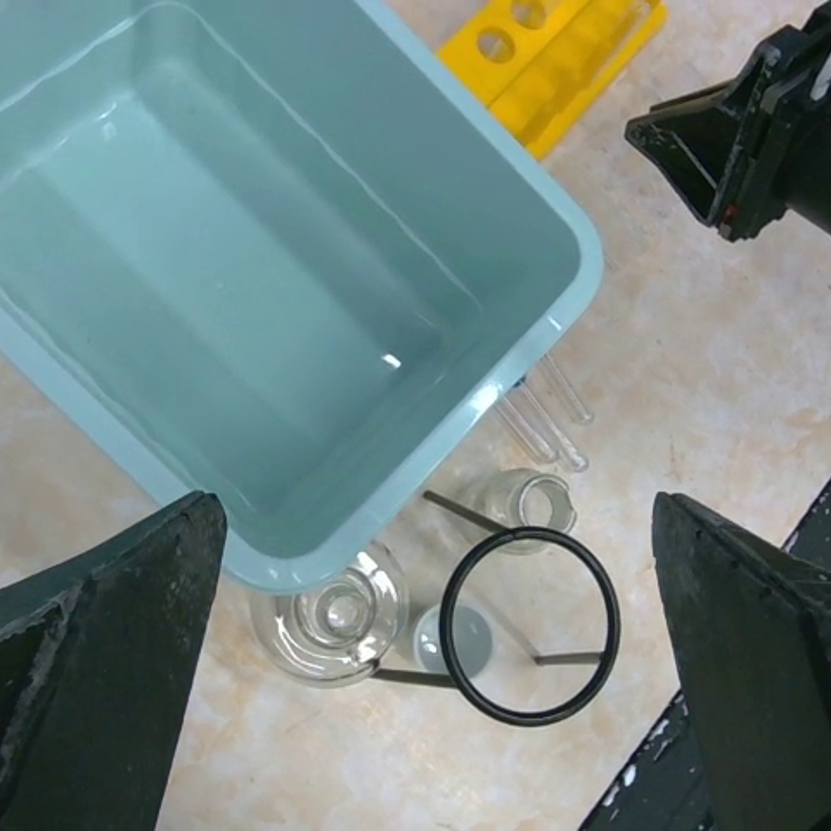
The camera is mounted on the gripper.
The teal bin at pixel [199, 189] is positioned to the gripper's left.
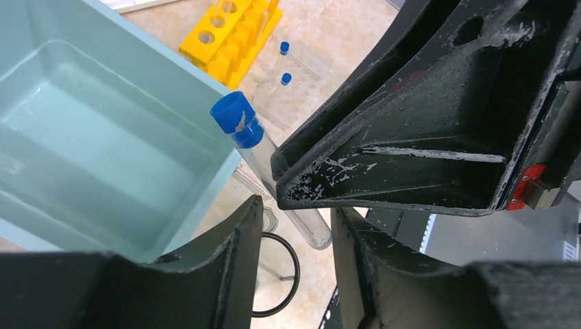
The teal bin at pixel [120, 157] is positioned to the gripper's left.
